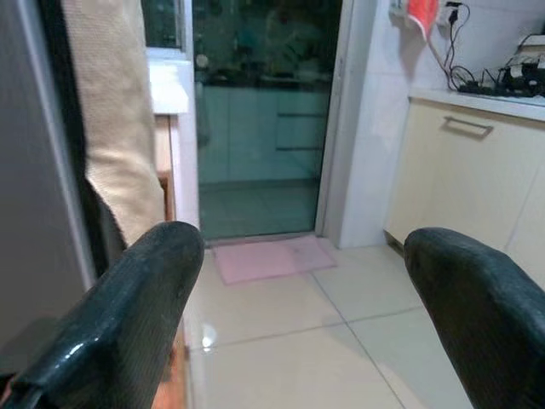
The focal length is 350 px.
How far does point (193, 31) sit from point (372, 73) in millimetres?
690

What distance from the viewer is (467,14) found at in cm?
135.7

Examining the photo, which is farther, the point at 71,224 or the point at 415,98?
the point at 415,98

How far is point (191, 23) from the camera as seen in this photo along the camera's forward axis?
1.166 m

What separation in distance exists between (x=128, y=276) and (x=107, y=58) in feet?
0.687

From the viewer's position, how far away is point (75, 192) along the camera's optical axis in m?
0.253

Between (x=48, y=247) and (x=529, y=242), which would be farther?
(x=529, y=242)

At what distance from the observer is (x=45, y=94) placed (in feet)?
0.718

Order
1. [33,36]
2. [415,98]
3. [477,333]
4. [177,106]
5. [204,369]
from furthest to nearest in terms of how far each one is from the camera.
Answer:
[415,98]
[204,369]
[177,106]
[33,36]
[477,333]

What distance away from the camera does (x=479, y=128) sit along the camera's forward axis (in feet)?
3.890

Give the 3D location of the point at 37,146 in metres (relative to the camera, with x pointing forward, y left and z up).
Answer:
(0.228, 0.154, 0.040)

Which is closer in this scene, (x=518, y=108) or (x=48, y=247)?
(x=48, y=247)

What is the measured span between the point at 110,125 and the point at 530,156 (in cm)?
119.6

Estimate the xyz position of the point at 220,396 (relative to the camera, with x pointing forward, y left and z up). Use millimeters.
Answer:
(950, 142, -515)

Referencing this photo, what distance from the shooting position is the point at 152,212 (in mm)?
285

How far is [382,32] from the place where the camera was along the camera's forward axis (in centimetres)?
131.1

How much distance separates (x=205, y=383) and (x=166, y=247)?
1037mm

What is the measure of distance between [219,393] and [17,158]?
2.984ft

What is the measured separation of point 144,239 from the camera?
0.287 feet

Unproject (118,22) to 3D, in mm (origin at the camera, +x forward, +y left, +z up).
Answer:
(238, 106, 126)

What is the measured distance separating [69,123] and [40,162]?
33 millimetres

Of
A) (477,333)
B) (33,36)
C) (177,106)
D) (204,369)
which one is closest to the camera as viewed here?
(477,333)

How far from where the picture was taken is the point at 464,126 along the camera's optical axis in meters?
1.237
